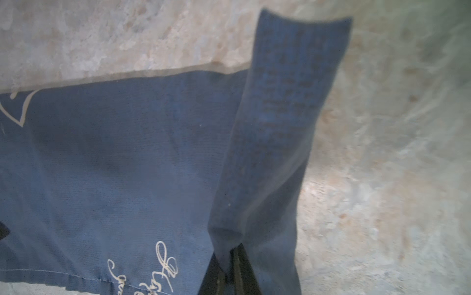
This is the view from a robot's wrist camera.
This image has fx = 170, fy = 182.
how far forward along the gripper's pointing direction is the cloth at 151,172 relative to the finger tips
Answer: 3.0 inches more.
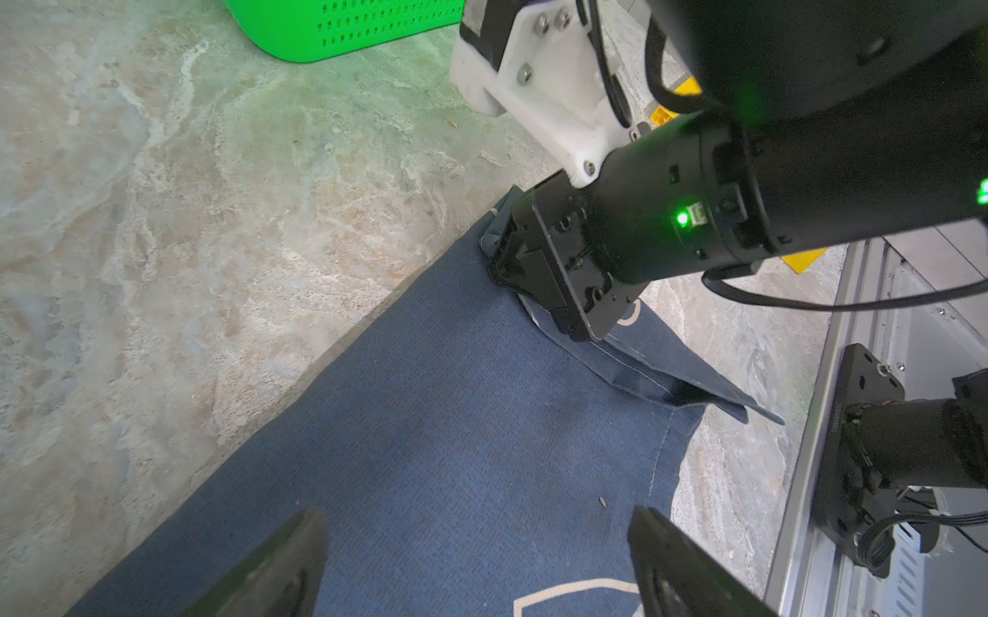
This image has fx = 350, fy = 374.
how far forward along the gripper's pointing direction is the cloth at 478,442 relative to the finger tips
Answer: 3.6 inches more.
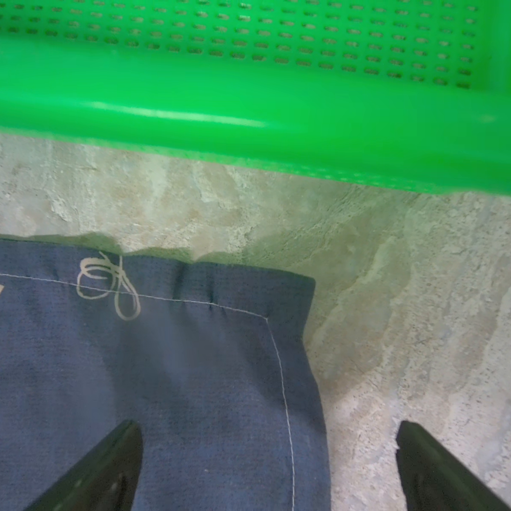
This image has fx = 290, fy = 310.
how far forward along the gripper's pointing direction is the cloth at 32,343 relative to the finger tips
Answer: 2.1 inches more.
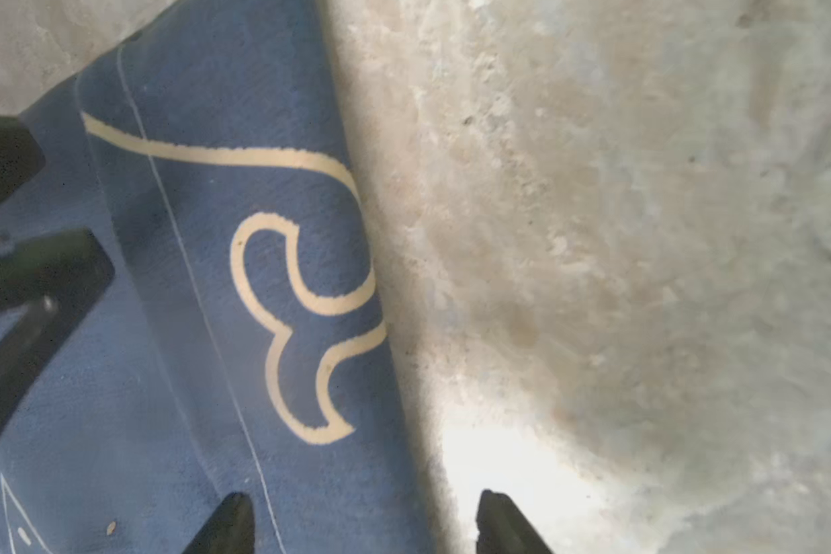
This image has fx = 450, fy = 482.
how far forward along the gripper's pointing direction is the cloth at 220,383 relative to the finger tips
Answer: 2.4 inches more.
